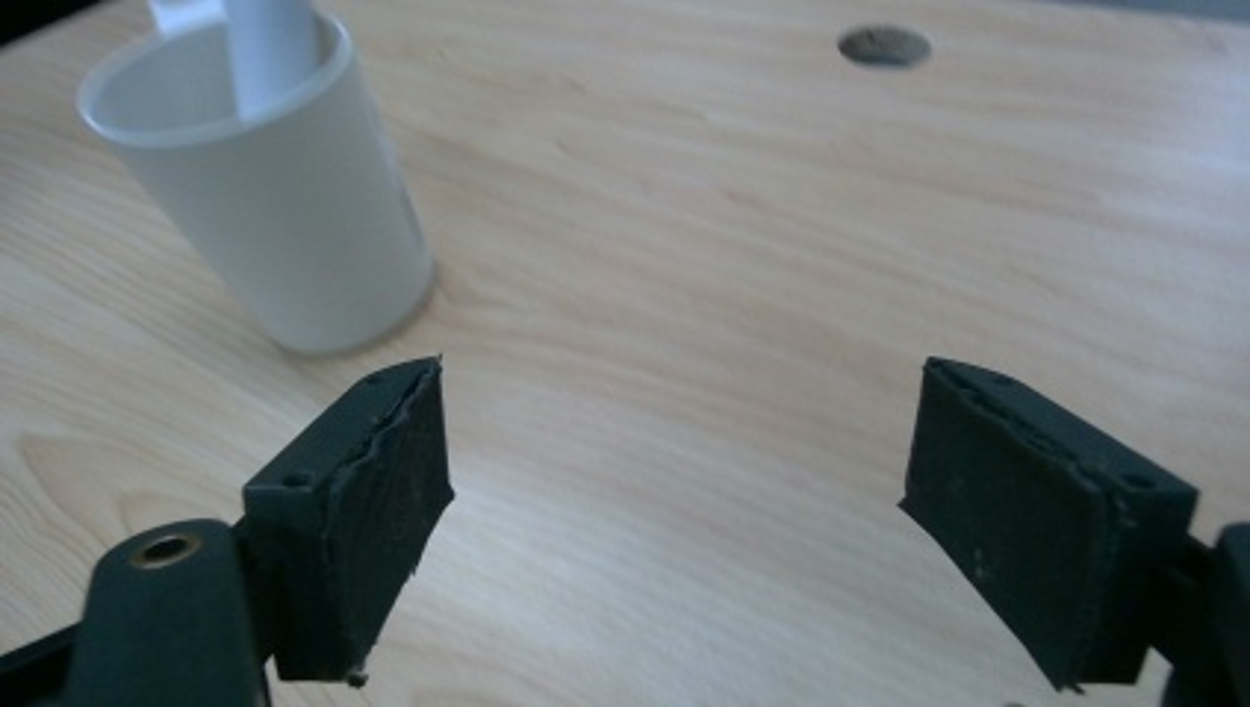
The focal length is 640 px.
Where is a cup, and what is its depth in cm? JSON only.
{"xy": [275, 184], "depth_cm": 18.5}
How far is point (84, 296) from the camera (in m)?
0.275
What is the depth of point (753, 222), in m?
0.272
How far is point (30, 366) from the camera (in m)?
0.251
